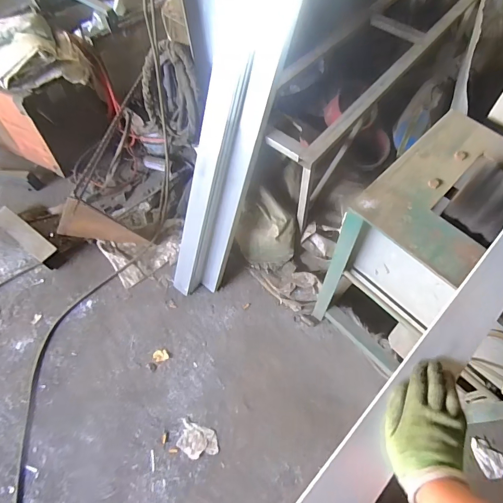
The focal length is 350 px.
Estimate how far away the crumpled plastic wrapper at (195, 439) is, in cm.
117.7
